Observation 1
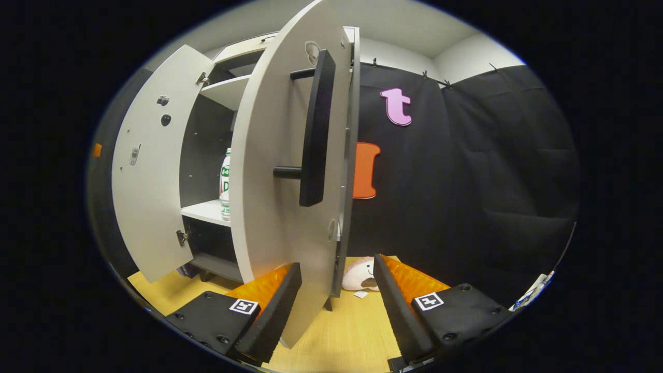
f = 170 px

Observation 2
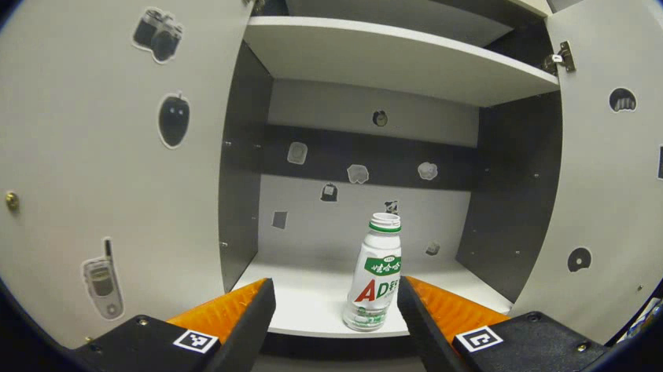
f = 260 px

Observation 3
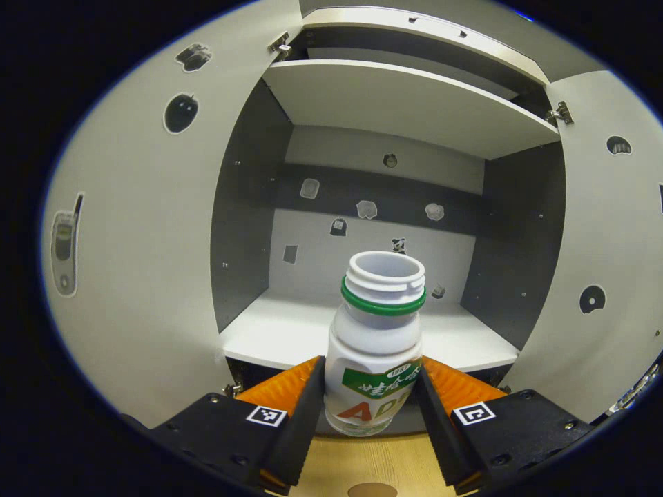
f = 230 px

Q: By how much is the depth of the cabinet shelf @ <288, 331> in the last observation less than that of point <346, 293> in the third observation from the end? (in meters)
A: 0.234
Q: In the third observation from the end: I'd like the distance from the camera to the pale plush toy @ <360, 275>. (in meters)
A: 0.585
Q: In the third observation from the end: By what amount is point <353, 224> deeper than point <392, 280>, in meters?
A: 0.834
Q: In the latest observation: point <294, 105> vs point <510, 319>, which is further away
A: point <294, 105>
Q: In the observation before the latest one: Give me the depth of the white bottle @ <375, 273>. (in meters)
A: 0.282
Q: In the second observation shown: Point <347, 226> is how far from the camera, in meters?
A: 0.547
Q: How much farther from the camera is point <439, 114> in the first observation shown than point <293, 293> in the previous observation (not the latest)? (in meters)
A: 0.497
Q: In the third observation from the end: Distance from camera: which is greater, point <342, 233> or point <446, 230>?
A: point <446, 230>
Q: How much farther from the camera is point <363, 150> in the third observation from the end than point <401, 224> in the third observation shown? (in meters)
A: 0.412
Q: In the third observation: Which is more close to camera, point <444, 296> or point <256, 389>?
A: point <256, 389>
